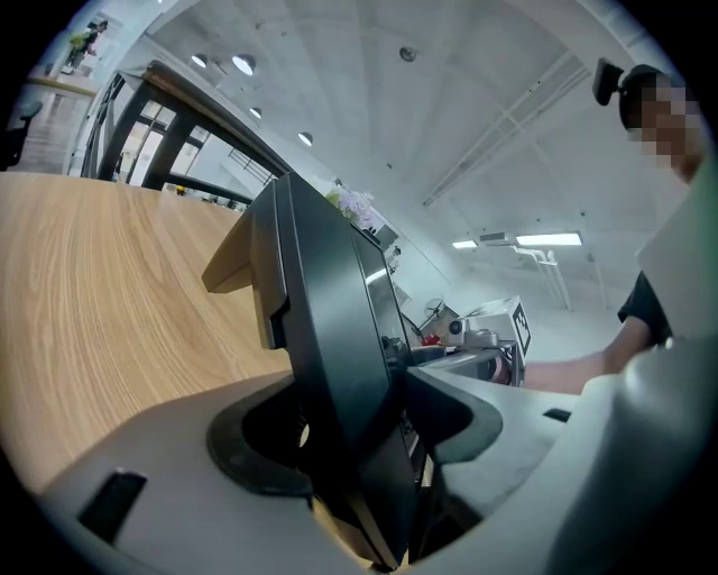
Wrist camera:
**What distance separates the spot at (402, 204) from the camera?**
From the lens, the spot at (402, 204) is about 505 cm away.

**What's the z-distance of the spot at (333, 172) from the camera?**
The z-distance from the camera to the spot at (333, 172) is 471 cm.

**Straight-line distance, the spot at (201, 288) to the spot at (402, 204)?**
In the real scene, the spot at (201, 288) and the spot at (402, 204) are separated by 577 cm, point to point.

